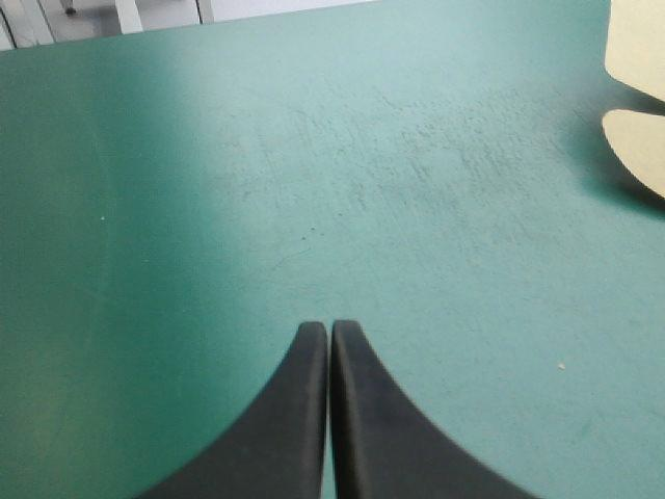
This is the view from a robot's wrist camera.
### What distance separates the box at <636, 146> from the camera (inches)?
Around 18.2 inches

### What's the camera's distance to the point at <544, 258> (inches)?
Around 16.6 inches

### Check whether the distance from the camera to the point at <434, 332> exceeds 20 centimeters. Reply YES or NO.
YES

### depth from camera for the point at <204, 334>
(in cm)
Around 37.2 centimeters

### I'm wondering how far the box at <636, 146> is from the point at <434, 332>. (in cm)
Around 26.2 centimeters

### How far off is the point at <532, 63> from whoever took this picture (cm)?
Around 65.0 centimeters

